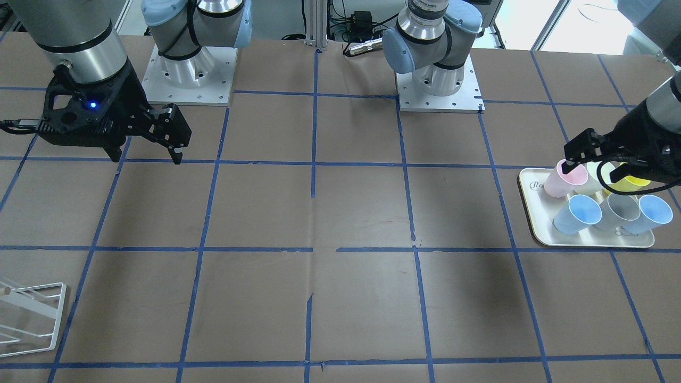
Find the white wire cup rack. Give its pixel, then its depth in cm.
(30, 316), 74.4 cm
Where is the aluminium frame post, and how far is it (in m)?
(316, 10), 1.090 m
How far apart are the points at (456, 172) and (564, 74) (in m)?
0.561
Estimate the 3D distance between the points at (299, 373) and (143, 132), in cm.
52.1
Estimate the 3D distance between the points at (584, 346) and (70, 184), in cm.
122.5
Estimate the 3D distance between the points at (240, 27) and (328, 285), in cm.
65.9
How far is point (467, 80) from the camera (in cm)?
113.1
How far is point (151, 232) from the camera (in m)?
0.859
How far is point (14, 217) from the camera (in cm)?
85.8
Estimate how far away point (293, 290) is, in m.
0.804
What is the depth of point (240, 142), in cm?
99.3
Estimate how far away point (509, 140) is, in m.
1.039
